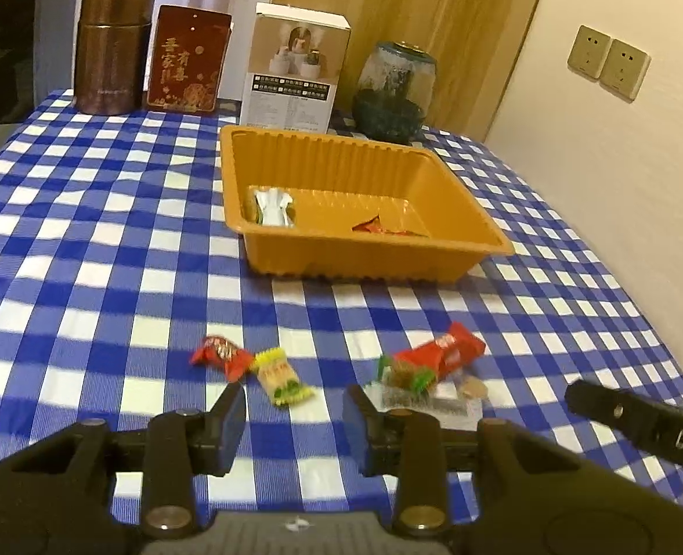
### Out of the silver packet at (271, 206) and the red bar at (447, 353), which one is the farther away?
The silver packet lies farther out.

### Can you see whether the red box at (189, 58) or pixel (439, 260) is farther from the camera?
The red box at (189, 58), by depth.

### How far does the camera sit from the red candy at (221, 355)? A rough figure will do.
The camera is 28 centimetres from the red candy at (221, 355).

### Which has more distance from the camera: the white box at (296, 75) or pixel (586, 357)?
It would be the white box at (296, 75).

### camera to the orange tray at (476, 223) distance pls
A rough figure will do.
I'd estimate 45 centimetres.

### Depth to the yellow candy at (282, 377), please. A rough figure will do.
It's about 29 centimetres away.

